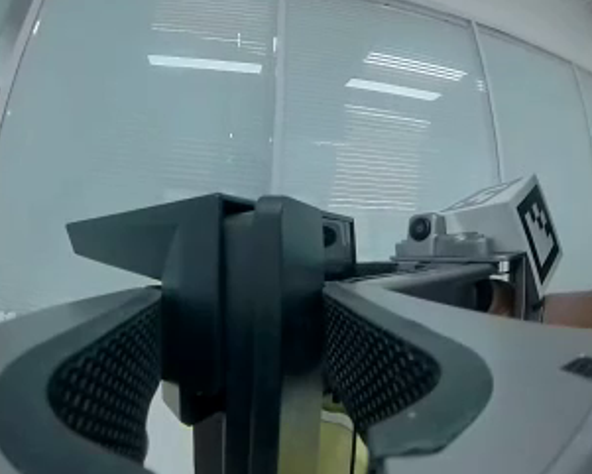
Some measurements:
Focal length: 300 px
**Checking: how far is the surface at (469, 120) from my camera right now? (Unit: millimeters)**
approximately 1219 mm

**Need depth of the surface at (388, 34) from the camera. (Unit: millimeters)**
approximately 1099 mm

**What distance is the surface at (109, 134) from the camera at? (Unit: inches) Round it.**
approximately 34 in

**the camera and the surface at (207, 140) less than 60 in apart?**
yes

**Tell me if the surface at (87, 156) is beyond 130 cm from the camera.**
no

